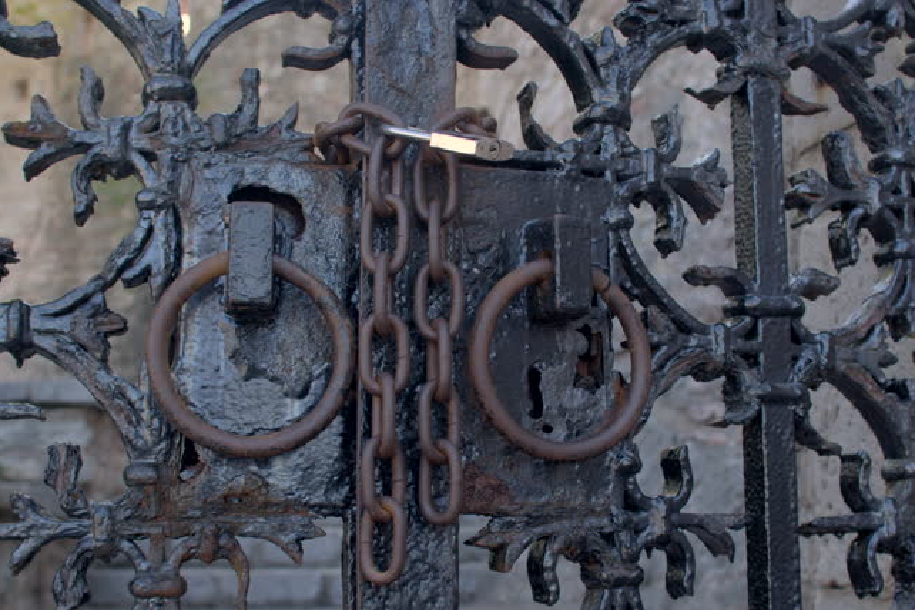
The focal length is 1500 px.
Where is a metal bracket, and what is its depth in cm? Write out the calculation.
Location: (251, 260)
Endpoints: (248, 317), (254, 201)
Size in the image = √((254 − 248)² + (317 − 201)²) = 116 px
Actual size ≈ 6.8 cm
Distance = focal length × actual size ÷ size in the image = 1500 × 6.8 ÷ 116 = 87.9 cm
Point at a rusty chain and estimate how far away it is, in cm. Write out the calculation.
Location: (395, 329)
Endpoints: (391, 111), (399, 573)
Size in the image = √((399 − 391)² + (573 − 111)²) = 462 px
Actual size ≈ 26.2 cm
Distance = focal length × actual size ÷ size in the image = 1500 × 26.2 ÷ 462 = 85.1 cm
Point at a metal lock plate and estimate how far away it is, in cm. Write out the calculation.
Location: (264, 327)
Endpoints: (264, 509), (267, 150)
Size in the image = √((267 − 264)² + (509 − 150)²) = 359 px
Actual size ≈ 21.6 cm
Distance = focal length × actual size ÷ size in the image = 1500 × 21.6 ÷ 359 = 90.3 cm
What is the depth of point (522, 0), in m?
0.967
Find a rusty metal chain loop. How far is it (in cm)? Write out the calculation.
Location: (378, 325)
Endpoints: (365, 103), (386, 582)
Size in the image = √((386 − 365)² + (582 − 103)²) = 479 px
Actual size ≈ 27.1 cm
Distance = focal length × actual size ÷ size in the image = 1500 × 27.1 ÷ 479 = 84.9 cm
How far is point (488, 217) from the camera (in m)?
0.938
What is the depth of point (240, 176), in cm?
91.2
